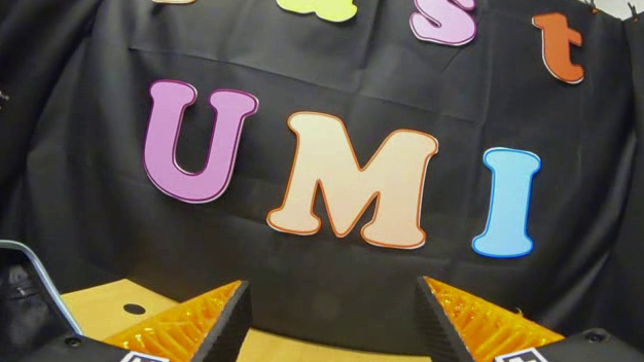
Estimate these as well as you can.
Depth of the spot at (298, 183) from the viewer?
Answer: Maybe 0.737 metres.
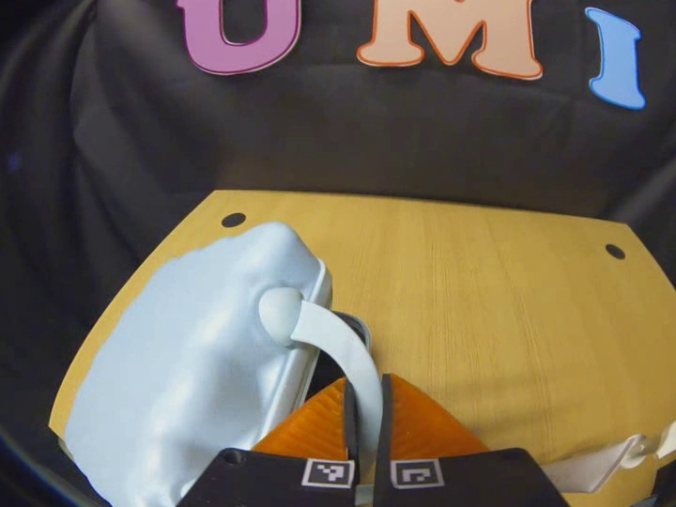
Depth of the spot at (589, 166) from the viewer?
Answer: Maybe 0.453 metres.
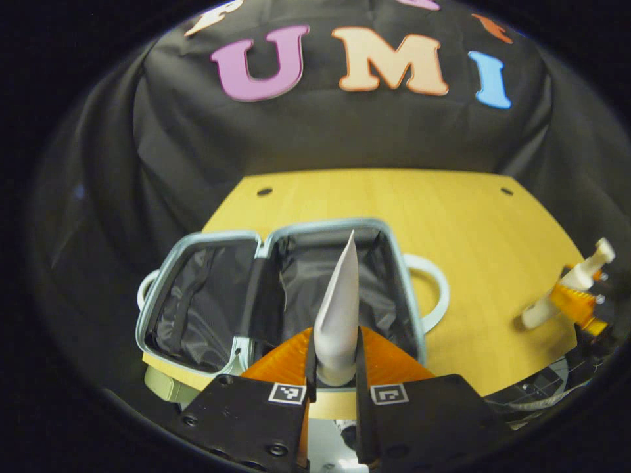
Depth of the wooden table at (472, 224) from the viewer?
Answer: Maybe 0.430 metres.
